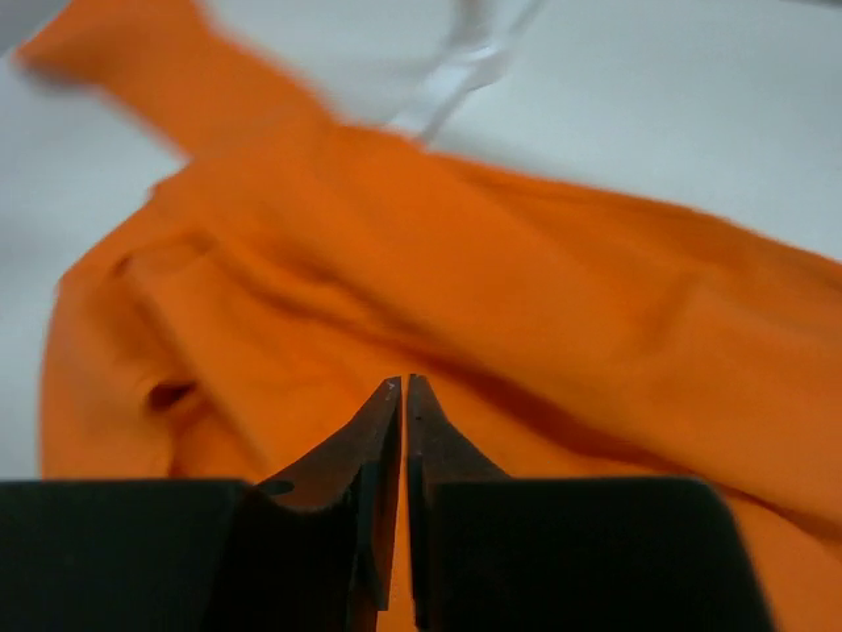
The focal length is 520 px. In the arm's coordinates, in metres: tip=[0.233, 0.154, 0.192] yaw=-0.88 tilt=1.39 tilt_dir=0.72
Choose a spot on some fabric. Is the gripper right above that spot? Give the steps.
Fabric: pixel (595, 332)
Going straight down, the gripper lands at: (462, 500)
Gap right in the picture ≈ 0.080 m
Gap up in the picture ≈ 0.075 m
Picture right, in the arm's axes = (cos(yaw), sin(yaw)) = (cos(-0.88), sin(-0.88)) = (0.637, -0.771)
Picture up, in the arm's axes = (-sin(yaw), cos(yaw)) = (0.771, 0.637)
Move = gap right * picture right + gap up * picture up = 0.080 * (0.637, -0.771) + 0.075 * (0.771, 0.637) = (0.109, -0.014) m
Target = tip + move = (0.233, 0.154) + (0.109, -0.014) = (0.342, 0.140) m
Length of the move = sqrt(0.109^2 + (-0.014)^2) = 0.110 m
Lined up (within 0.02 m)? 0.110 >= 0.02, so no
